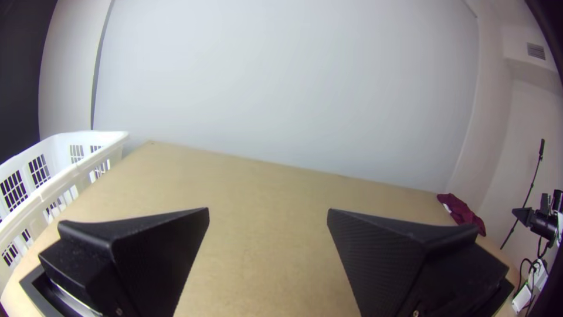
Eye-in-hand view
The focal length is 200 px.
[INFO] excess range of the surface at (332, 159) relative to the surface at (145, 193): 0.42m
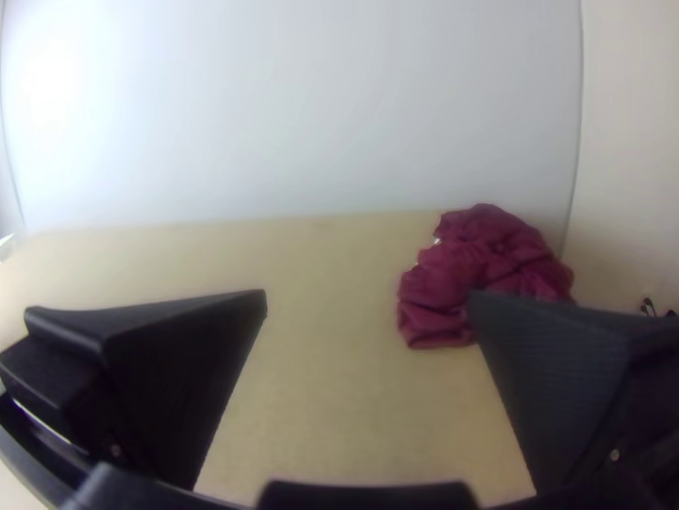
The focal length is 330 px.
[INFO] excess range of the surface at (257, 123) relative to the surface at (322, 322): 0.27m
